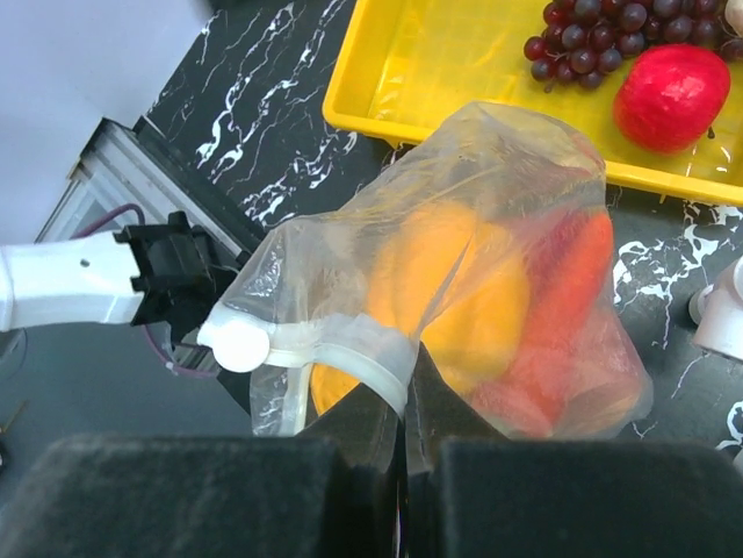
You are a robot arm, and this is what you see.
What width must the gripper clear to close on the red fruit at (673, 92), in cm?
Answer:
6.8
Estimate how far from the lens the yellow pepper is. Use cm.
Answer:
16.5
